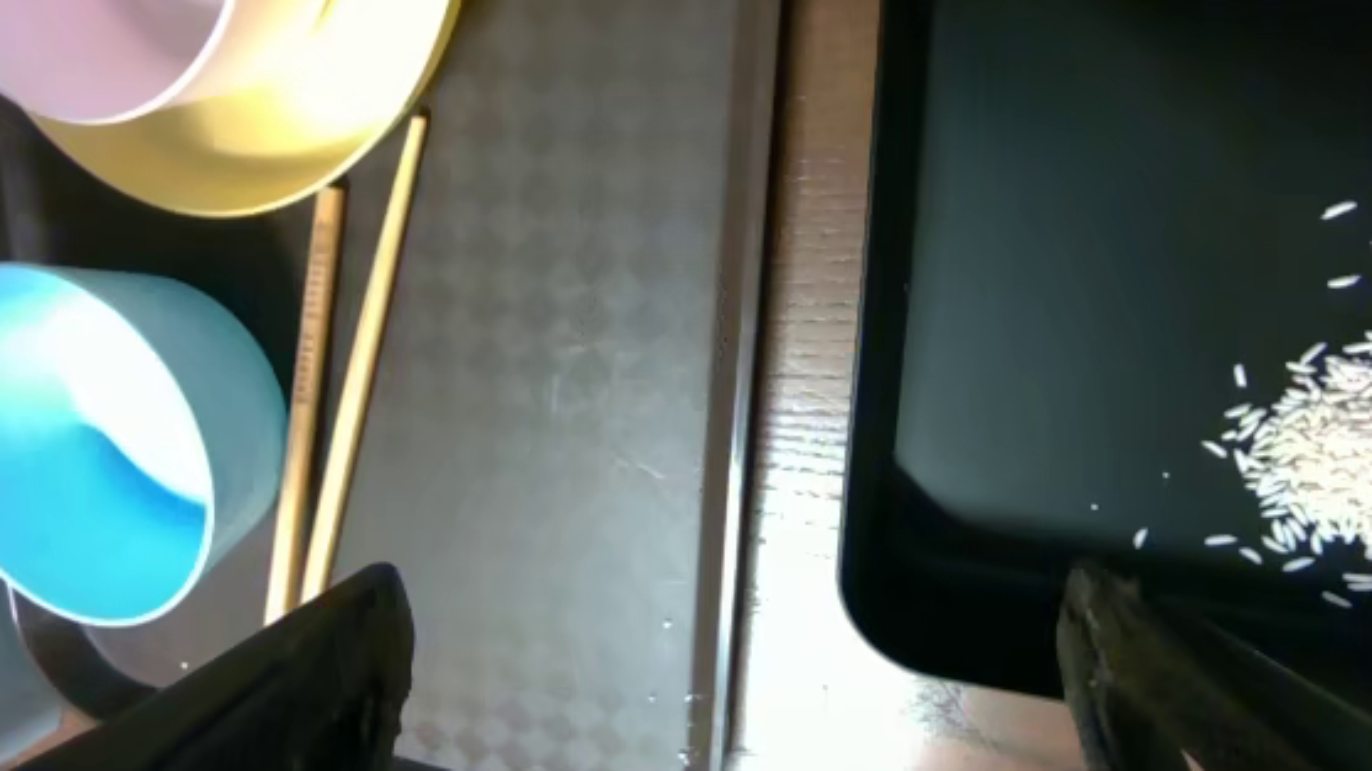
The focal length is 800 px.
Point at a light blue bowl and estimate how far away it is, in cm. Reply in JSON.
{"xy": [112, 400], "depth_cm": 29.5}
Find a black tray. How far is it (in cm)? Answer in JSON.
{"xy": [1173, 62], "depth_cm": 18.7}
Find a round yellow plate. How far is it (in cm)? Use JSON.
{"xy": [237, 153], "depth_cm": 25.3}
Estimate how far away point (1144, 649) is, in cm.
7.3
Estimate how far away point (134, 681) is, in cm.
33.0
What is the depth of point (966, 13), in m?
0.197
